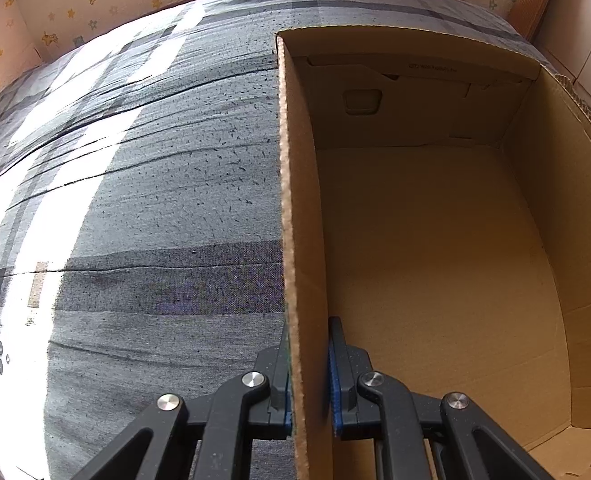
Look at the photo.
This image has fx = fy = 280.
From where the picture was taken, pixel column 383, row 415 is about 0.06 m away.
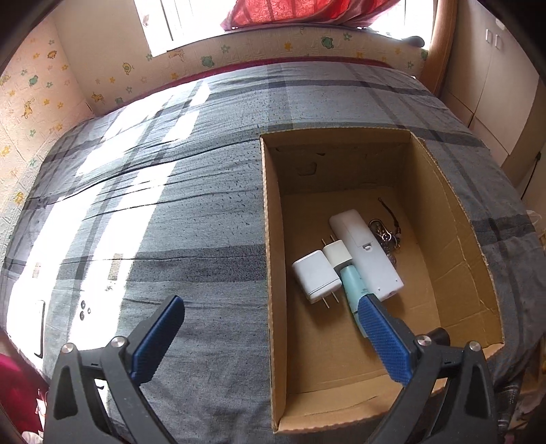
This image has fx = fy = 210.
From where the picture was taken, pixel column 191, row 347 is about 0.22 m away.
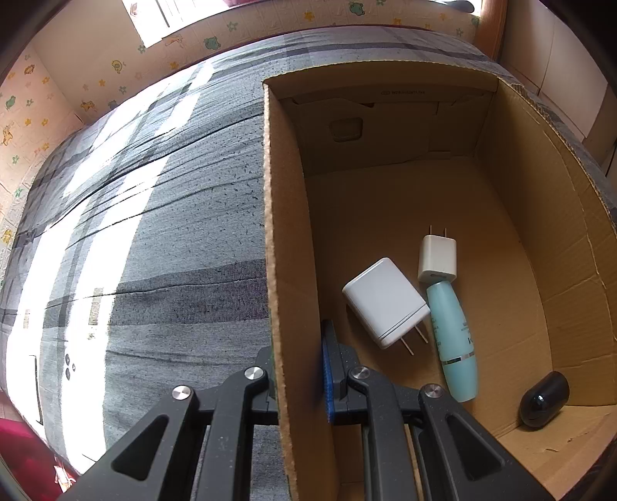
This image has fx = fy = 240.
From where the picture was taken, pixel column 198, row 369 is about 0.17 m away.
